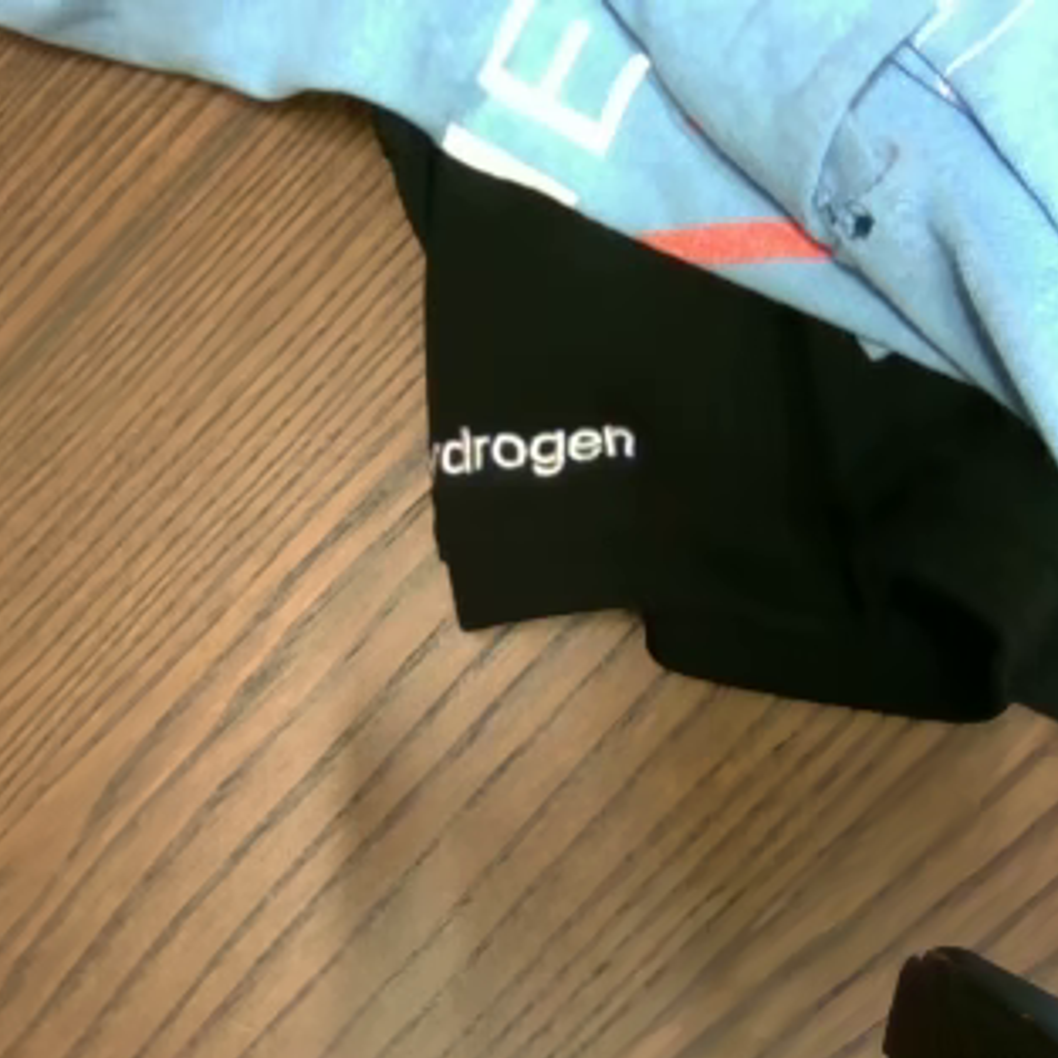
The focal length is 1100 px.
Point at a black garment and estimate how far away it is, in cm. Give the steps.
Pixel: (816, 508)
Edges: (649, 642), (802, 314)
Size in the image = √((802 - 649)² + (642 - 314)²) = 362 px
Actual size ≈ 7.0 cm
Distance = focal length × actual size / size in the image = 1100 × 7.0 / 362 = 21.3 cm
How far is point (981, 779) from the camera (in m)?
0.214
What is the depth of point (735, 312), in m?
0.216
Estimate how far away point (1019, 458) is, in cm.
19.5
